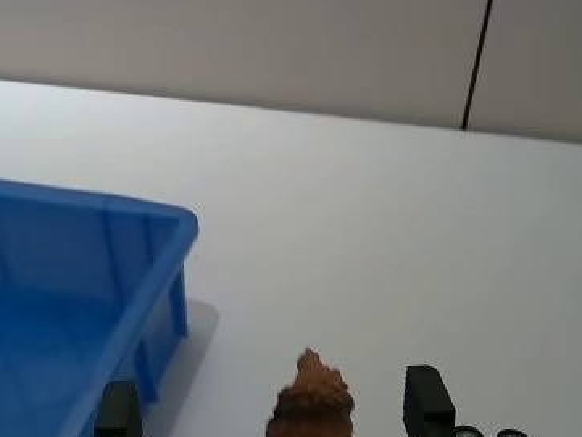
Tell me how far into the scene pixel 41,113 sits, measured from the camera. Answer in millimeters.
556 mm.
How far does pixel 65,223 sit from pixel 365,76, in millimeters?
307 mm.
Could you figure out which of pixel 374,329 and pixel 527,2 is farther away?
Pixel 527,2.
What's the range from the camera to pixel 365,76, in millimeters?
549 mm.
Tell me if pixel 97,218 is beyond 200 mm from the camera.
Yes.
